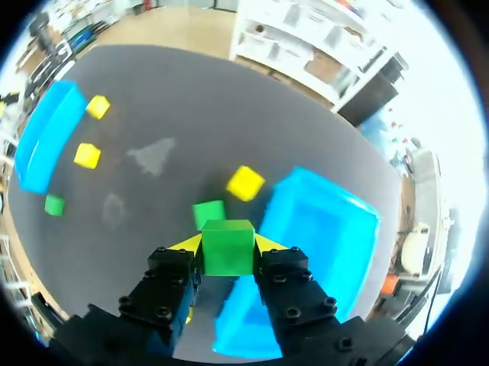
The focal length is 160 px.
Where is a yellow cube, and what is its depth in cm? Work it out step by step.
Location: (247, 182)
Edges: (233, 175), (257, 192)
Apparent span = √((257 − 233)² + (192 − 175)²) = 29 px
Real span ≈ 3.3 cm
Depth = focal length × real span / apparent span = 160 × 3.3 / 29 = 18.2 cm
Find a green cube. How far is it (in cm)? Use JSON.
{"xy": [228, 239], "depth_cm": 9.3}
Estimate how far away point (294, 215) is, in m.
0.205
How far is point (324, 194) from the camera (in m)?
0.172
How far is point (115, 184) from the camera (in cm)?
19.0
